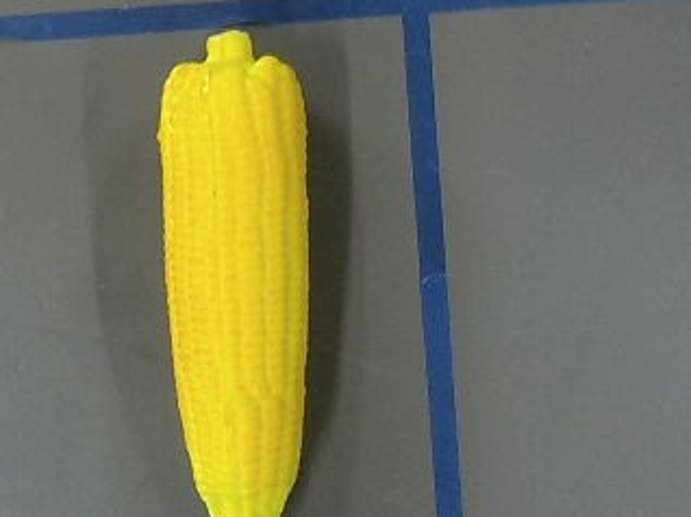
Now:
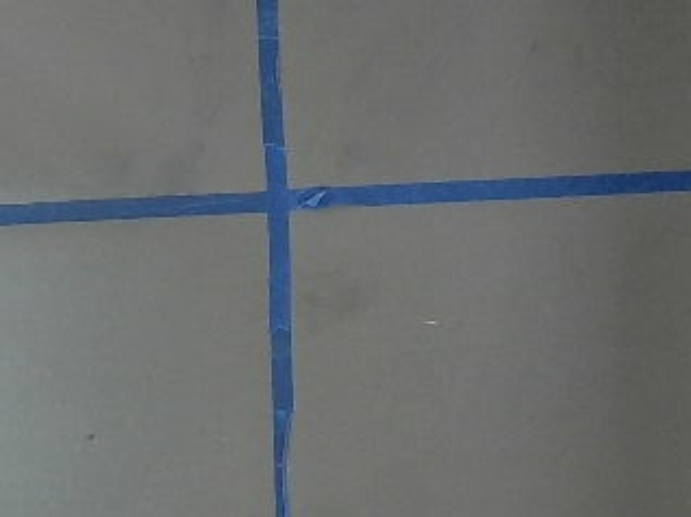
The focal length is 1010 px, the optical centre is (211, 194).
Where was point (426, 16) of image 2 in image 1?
[8, 450]
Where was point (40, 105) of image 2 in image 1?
out of view
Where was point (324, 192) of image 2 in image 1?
out of view
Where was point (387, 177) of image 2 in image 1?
out of view
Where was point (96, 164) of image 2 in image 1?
out of view
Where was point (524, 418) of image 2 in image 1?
out of view
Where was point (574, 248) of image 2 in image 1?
out of view
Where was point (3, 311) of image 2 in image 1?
out of view
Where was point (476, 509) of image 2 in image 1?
out of view
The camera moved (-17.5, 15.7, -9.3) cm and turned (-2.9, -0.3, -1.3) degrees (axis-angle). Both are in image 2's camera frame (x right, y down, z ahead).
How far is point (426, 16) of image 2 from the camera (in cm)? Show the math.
Same point in image 1: (8, 450)
Lens distortion: small
Corrected for the turn = (8, 450) rotated by (2.9, 0.3, 1.3) degrees = (11, 391)
Disparity in x = 11 − 426 = -415 px
Pixels from centre = 11 − 211 = -200 px
Depth = (focal length × move right − pixels from centre × move ahead) / disparity = (1010 × (-17.5) − (-200) × (-9.3)) / (-415) = (-17675 − 1860) / (-415) = -19535 / (-415) = 47.1 cm
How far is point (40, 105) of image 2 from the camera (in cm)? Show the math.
Same point in image 1: out of view, so can't triangulate
Depth ≈ 47.1 cm
